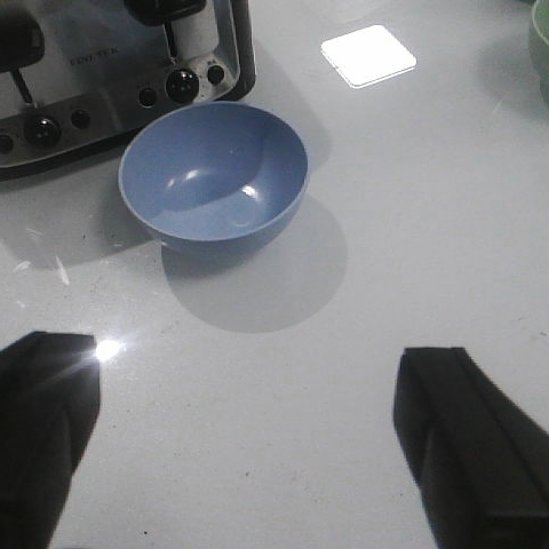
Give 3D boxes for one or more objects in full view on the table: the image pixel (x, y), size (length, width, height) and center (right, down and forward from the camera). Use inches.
1. blue bowl: [219, 177]; [5.2, 5.1, 2.3]; [-1.7, -2.4, 16.2] in

